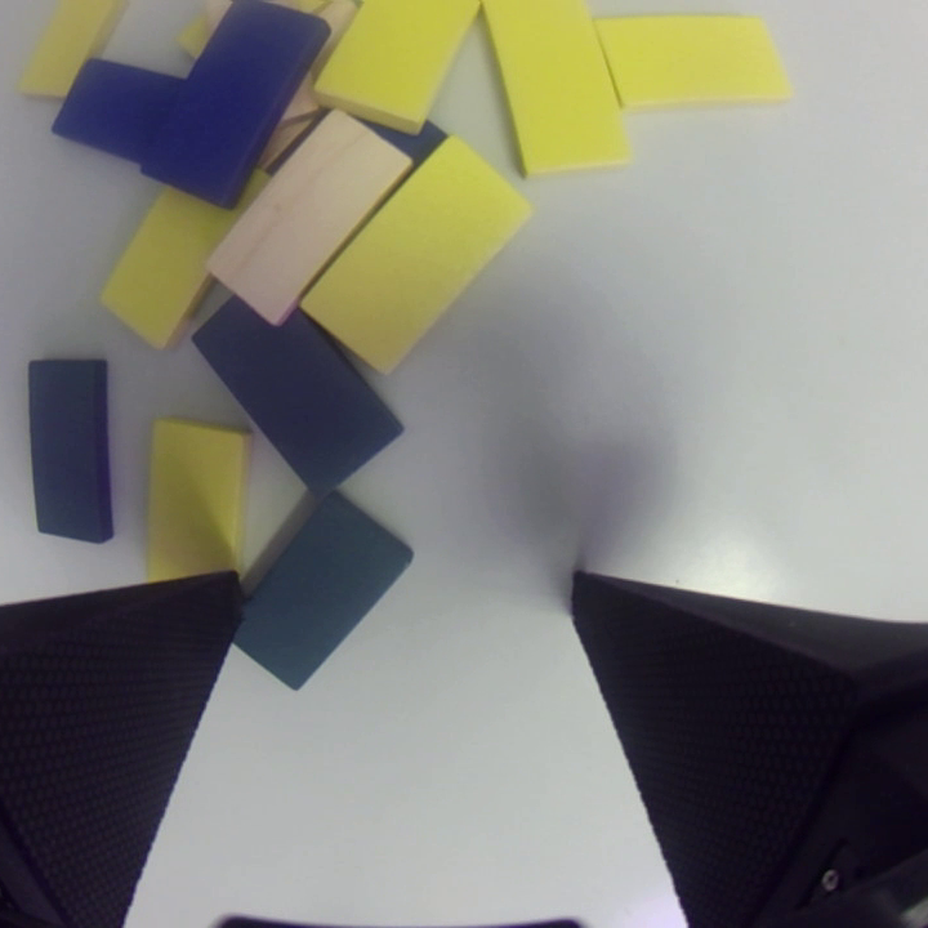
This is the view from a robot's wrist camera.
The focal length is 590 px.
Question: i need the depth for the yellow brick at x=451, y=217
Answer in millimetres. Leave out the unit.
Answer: 100

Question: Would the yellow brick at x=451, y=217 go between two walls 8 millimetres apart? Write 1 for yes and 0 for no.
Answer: 0

